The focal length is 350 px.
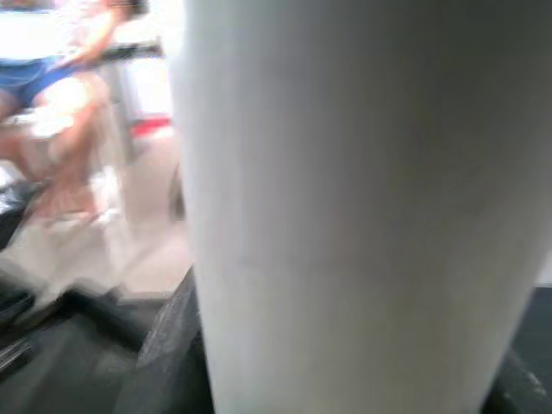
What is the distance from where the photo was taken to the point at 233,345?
6.3 cm

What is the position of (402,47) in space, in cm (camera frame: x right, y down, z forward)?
(1.4, -1.8, 3.9)

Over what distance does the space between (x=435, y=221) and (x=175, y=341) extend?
5.0 centimetres

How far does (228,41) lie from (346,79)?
0.015m

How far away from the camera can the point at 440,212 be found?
0.047 meters

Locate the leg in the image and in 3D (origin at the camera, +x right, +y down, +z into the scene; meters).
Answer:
(346,208), at (0.009, 0.000, 0.047)

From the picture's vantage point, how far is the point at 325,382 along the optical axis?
6.0cm

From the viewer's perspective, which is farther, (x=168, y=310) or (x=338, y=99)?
(x=168, y=310)

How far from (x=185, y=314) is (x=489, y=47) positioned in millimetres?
64

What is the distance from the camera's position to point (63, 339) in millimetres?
261

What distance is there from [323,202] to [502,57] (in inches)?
1.06

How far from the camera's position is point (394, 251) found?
0.161 feet

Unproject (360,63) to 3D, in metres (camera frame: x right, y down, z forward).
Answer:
(0.010, -0.017, 0.041)

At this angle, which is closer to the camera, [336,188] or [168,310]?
[336,188]

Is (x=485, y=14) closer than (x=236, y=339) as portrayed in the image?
Yes

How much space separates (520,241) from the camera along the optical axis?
0.168 ft

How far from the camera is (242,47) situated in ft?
0.141

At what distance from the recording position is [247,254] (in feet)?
0.179
